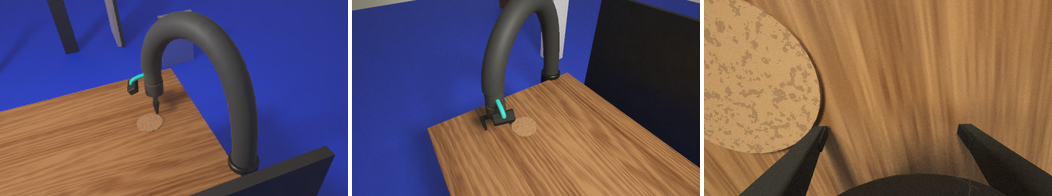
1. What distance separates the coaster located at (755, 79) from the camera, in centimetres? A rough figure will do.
10
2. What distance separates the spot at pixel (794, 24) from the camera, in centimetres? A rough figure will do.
9
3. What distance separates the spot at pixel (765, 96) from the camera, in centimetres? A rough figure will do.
10
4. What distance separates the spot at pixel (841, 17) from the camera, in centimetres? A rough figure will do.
9
